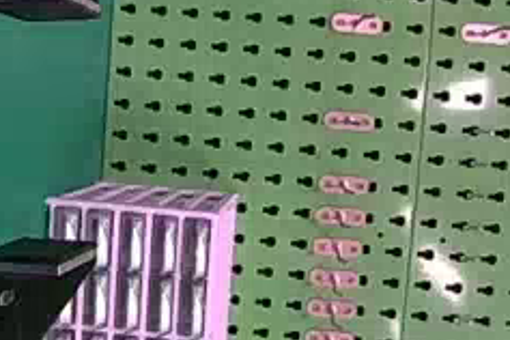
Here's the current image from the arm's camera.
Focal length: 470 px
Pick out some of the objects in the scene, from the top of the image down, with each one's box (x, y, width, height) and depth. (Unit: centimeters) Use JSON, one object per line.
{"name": "pink pegboard hook", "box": [331, 13, 58, 24], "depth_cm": 71.5}
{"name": "pink pegboard hook", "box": [323, 110, 54, 21], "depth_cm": 72.5}
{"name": "pink pegboard hook", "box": [318, 174, 56, 22], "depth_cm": 72.8}
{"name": "pink pegboard hook", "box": [314, 207, 54, 21], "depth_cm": 73.2}
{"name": "pink pegboard hook", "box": [312, 239, 52, 21], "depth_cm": 73.2}
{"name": "pink pegboard hook", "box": [310, 269, 49, 22], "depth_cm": 73.6}
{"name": "pink pegboard hook", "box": [308, 299, 49, 19], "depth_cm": 73.6}

